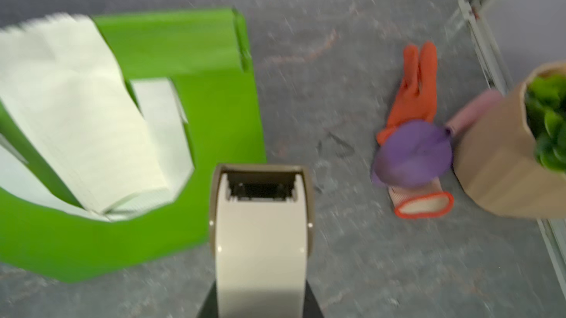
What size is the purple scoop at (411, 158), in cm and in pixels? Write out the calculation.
Real span ≈ 8.4 cm
Opposite edges: (410, 187), (414, 120)
Span in the image = √((414 − 410)² + (187 − 120)²) = 67 px
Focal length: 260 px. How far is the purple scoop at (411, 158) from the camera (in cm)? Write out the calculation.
Distance from the camera = focal length × real span ÷ span in the image = 260 × 8.4 ÷ 67 = 32.6 cm
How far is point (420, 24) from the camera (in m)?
0.441
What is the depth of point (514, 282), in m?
0.294
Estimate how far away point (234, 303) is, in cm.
7.0
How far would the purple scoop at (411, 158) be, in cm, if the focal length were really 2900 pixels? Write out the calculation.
Distance from the camera = focal length × real span ÷ span in the image = 2900 × 8.4 ÷ 67 = 363.6 cm
